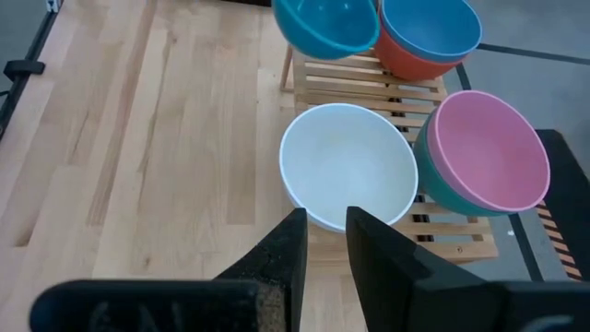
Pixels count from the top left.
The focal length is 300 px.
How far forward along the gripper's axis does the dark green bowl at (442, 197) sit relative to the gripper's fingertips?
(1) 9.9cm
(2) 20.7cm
2
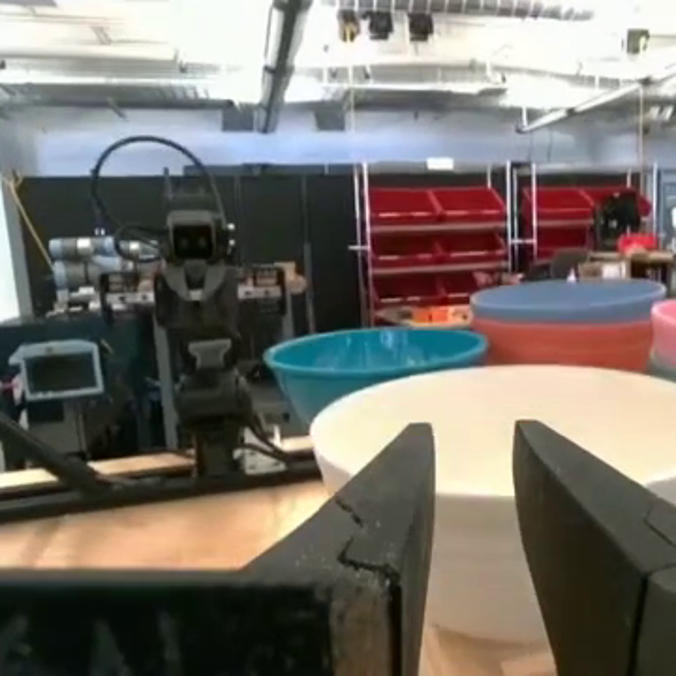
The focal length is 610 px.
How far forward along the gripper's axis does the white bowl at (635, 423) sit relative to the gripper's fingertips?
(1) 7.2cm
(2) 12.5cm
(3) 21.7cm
2
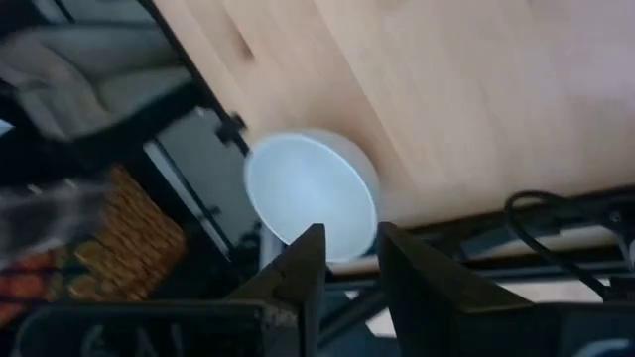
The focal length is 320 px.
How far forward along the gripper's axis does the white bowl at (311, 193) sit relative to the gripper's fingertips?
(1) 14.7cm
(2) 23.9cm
2
